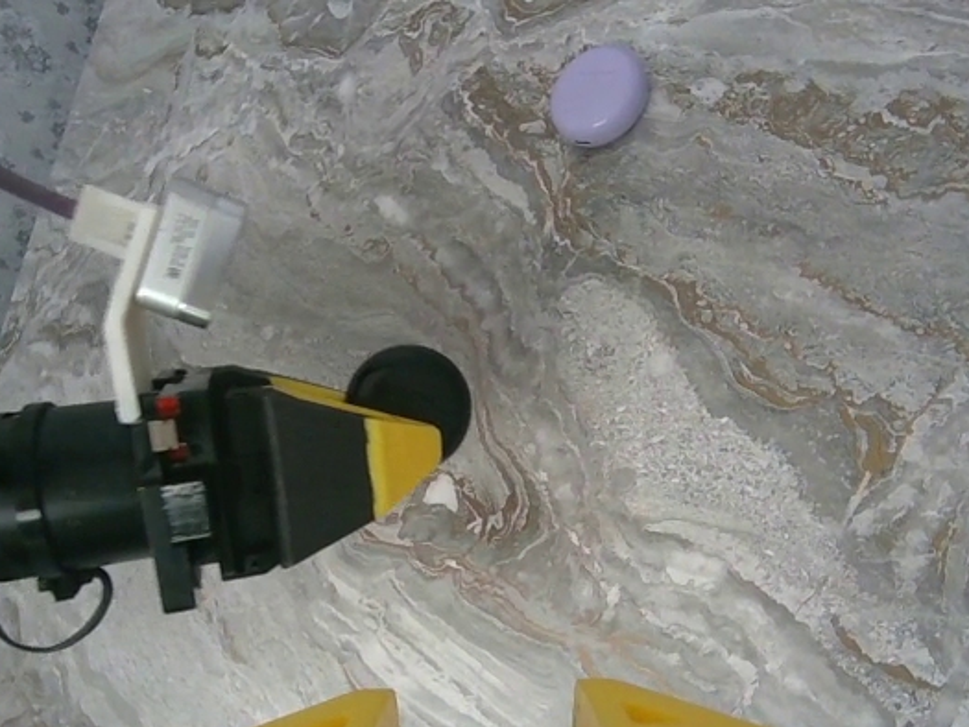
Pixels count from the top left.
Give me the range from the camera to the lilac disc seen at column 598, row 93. Its depth is about 351 millimetres.
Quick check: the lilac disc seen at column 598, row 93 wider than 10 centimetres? no
